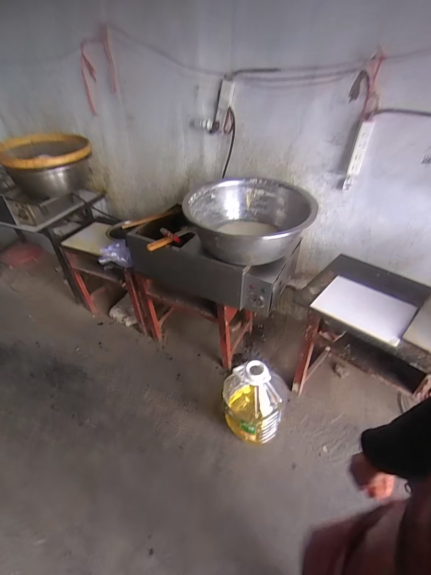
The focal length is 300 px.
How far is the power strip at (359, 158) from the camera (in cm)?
130.0
